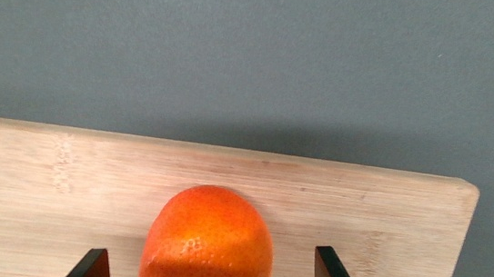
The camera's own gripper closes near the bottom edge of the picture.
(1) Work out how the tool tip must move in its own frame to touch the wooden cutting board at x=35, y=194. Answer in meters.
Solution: 0.103 m to the left; 0.026 m up; 0.037 m forward
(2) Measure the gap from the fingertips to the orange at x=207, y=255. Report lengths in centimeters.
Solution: approximately 2.2 cm
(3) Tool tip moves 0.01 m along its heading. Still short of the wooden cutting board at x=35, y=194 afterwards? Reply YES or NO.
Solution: YES
